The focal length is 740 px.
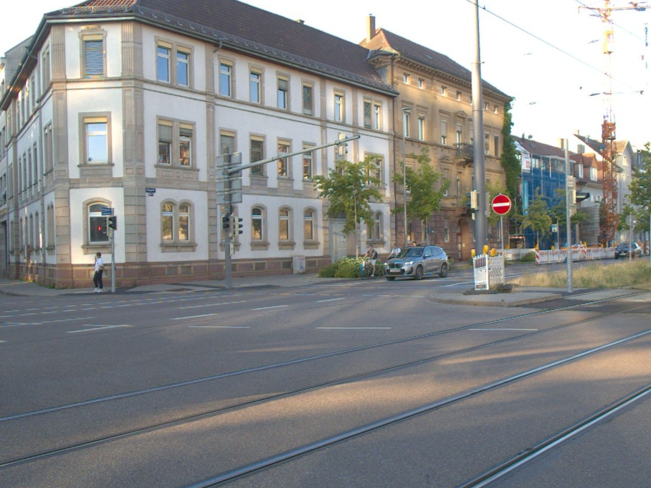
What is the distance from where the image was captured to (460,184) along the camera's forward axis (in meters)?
63.5

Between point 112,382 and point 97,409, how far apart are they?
59.4 inches

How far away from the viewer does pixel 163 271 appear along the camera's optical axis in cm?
3598

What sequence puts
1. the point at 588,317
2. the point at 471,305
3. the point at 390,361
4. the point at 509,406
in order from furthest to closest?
1. the point at 471,305
2. the point at 588,317
3. the point at 390,361
4. the point at 509,406

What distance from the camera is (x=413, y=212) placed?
162 ft

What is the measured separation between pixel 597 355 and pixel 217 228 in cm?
3055

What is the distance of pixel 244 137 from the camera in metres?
41.1

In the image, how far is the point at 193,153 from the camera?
37.9 metres

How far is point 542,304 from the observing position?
58.1 feet

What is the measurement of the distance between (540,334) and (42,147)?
33588 millimetres

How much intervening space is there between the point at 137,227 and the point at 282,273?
10923 mm

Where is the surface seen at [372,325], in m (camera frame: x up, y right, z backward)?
(-1.51, 0.91, -14.42)

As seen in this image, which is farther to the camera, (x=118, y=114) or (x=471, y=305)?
(x=118, y=114)

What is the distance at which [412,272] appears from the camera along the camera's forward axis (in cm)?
3629

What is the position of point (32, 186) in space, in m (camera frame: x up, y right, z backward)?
(3.37, -18.15, -46.13)

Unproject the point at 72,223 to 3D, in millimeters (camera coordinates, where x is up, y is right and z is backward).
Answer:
(938, -11948, -35095)

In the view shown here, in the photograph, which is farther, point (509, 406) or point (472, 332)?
point (472, 332)

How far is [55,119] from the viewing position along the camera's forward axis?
116 feet

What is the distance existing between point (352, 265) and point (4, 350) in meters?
29.3

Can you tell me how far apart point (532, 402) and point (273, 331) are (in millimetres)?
7416

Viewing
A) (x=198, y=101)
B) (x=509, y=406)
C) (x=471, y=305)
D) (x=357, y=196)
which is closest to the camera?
(x=509, y=406)

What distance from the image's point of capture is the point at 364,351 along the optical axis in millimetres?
10880

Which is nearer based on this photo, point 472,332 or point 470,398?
point 470,398
